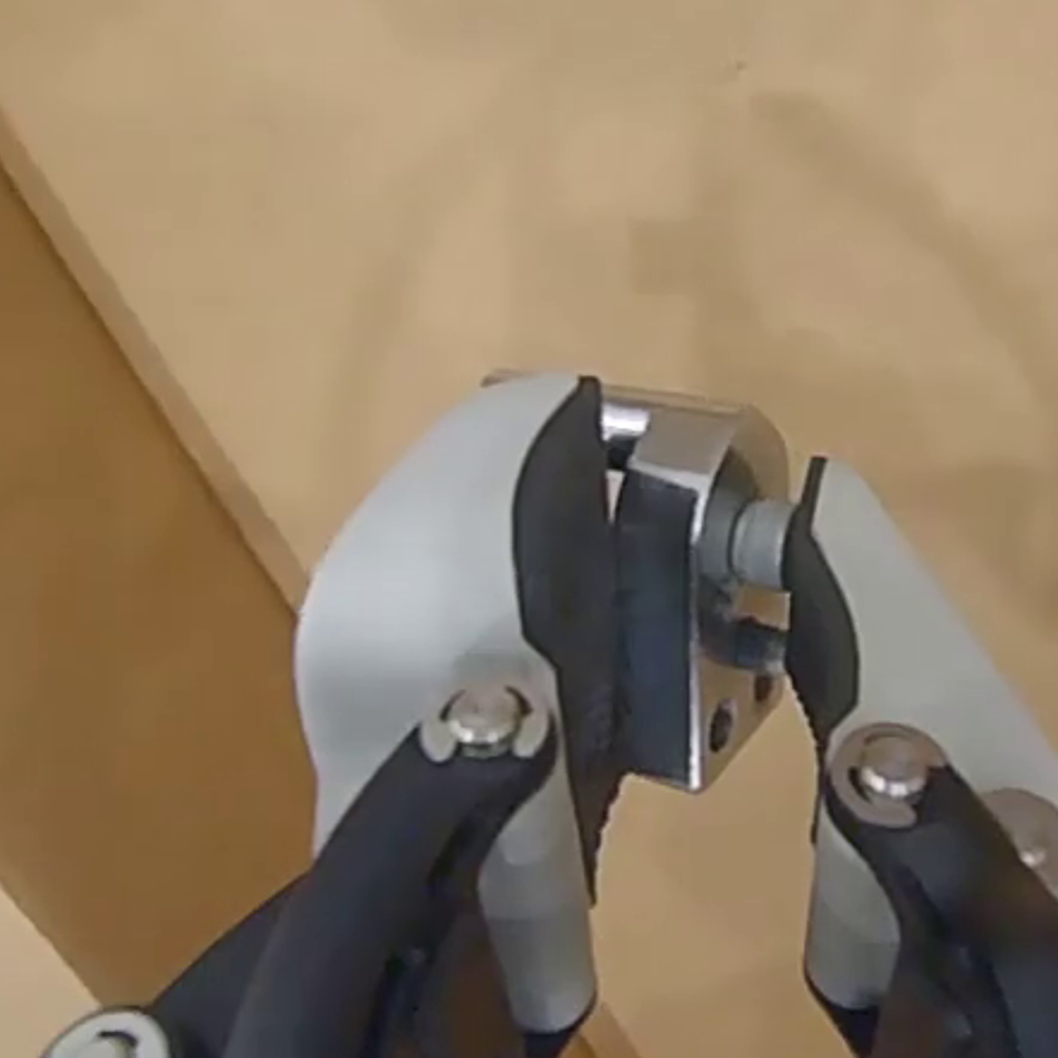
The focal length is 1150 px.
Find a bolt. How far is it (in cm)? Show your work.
Position in the image: (695, 623)
Endpoints: (694, 405), (714, 778)
Apparent span = sqrt((714 - 694)^2 + (778 - 405)^2) = 374 px
True span ≈ 4.6 cm
Distance from the camera = focal length * true span / apparent span = 1150 * 4.6 / 374 = 14.1 cm
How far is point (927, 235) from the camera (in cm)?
15.2
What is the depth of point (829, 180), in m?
0.15
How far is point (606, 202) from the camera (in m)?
0.16
